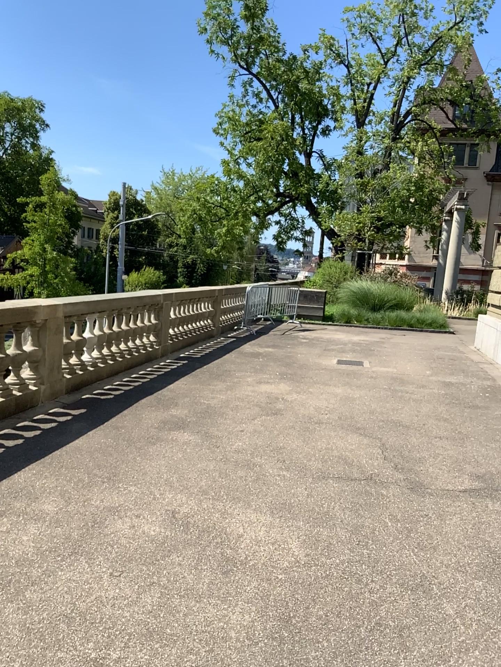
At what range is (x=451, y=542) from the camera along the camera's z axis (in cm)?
317

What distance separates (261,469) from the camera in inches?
170

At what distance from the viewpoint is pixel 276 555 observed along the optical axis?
3.00 meters

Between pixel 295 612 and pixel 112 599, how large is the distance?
0.84 meters

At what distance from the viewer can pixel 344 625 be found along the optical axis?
2.43 m

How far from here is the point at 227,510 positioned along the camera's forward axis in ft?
11.7

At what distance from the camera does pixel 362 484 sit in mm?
3930

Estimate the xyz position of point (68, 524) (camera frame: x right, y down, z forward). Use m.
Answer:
(-1.06, 1.16, 3.26)

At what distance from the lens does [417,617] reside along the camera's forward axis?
8.31 ft

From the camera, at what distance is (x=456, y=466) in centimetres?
422

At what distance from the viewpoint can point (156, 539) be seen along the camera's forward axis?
124 inches

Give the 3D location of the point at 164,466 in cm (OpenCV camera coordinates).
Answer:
(-65, 107, 425)

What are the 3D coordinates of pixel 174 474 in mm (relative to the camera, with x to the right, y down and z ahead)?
(-554, 1100, 4137)

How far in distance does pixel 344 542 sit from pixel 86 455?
2096 mm

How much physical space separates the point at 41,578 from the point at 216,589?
870 millimetres
